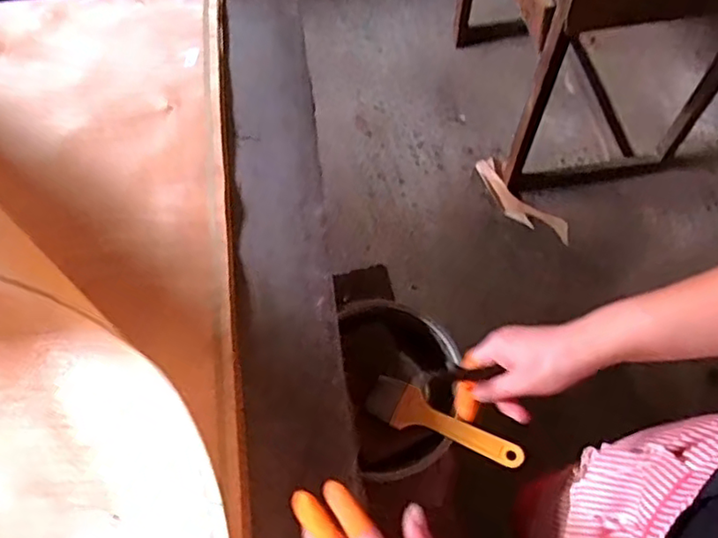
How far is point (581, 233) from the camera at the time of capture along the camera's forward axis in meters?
1.554

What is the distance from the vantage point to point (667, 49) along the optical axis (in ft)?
5.693

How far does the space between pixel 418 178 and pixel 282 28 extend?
0.855 meters

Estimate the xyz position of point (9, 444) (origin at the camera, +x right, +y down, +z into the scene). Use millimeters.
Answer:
(-305, 152, 545)

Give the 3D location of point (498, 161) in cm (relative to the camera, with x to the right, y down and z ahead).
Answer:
(34.8, -26.7, 155.9)

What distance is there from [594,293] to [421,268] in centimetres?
44.1

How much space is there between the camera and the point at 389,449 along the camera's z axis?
62.6 cm

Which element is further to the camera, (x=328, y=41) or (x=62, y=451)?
(x=328, y=41)

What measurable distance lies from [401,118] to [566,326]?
1302 mm

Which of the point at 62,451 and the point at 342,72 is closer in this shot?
the point at 62,451

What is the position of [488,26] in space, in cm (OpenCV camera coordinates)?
(36.9, -69.2, 178.9)

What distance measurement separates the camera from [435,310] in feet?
5.055

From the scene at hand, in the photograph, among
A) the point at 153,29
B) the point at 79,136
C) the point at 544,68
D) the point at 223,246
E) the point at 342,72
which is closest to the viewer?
the point at 223,246

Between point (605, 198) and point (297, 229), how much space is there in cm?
110.3

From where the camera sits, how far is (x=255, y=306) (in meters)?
0.625

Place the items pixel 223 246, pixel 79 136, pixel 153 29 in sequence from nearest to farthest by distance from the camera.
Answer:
pixel 223 246
pixel 79 136
pixel 153 29

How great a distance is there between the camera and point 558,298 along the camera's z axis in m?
1.568

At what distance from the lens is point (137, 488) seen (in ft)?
1.709

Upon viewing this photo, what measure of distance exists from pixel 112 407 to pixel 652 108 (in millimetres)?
1643

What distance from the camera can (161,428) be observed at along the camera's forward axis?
531 mm

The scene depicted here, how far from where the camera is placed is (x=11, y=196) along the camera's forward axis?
0.661m

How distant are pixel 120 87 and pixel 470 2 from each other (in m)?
1.281

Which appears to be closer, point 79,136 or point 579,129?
point 79,136
